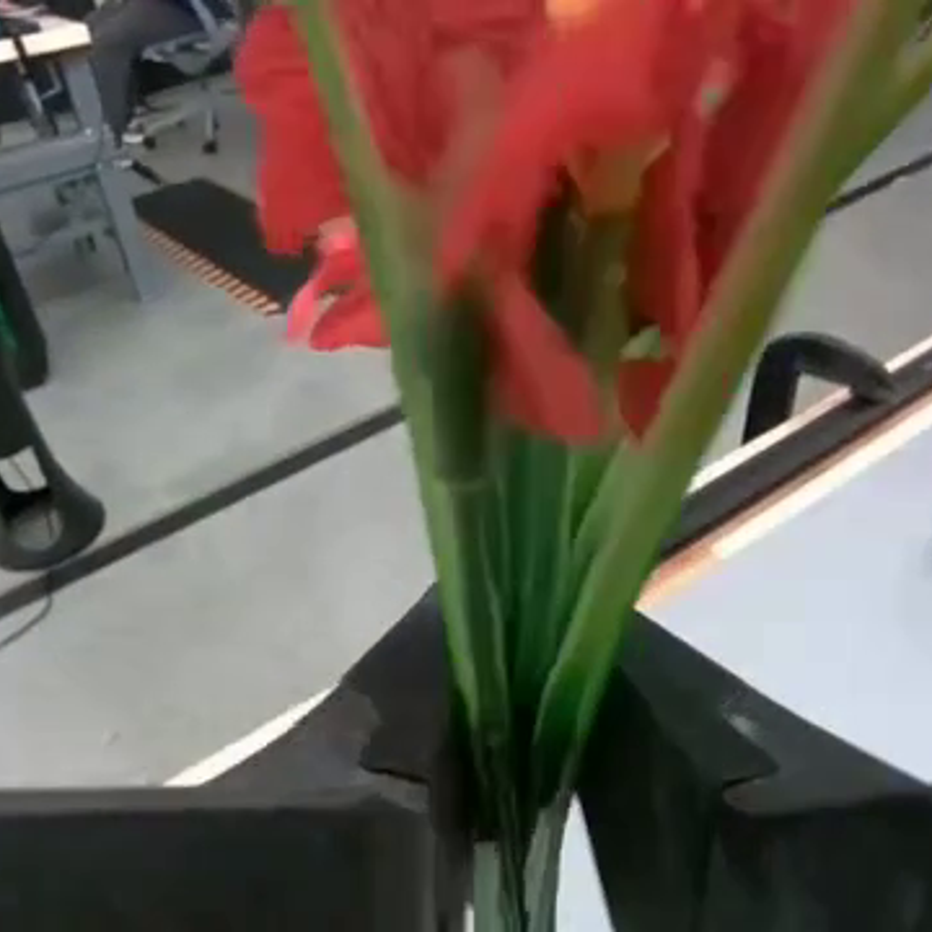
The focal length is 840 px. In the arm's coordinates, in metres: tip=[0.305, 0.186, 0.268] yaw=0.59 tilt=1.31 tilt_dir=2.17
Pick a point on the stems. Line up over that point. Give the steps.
Stems: pixel (508, 622)
Where the gripper would land: (517, 620)
Error right in the image ≈ -0.003 m
Error up in the image ≈ -0.022 m
Image right, in the arm's axes = (cos(yaw), sin(yaw)) = (cos(0.59), sin(0.59)) = (0.831, 0.556)
Image up, in the arm's axes = (-sin(yaw), cos(yaw)) = (-0.556, 0.831)
Move = error right × image right + error up × image up = -0.003 × (0.831, 0.556) + (-0.022) × (-0.556, 0.831) = (0.010, -0.020) m
Goal = tip + move = (0.305, 0.186) + (0.010, -0.020) = (0.315, 0.166) m
Distance to move = √(0.010² + (-0.020)²) = 0.022 m
Lined up to begin with (within 0.02 m)? 0.022 ≥ 0.02, so no
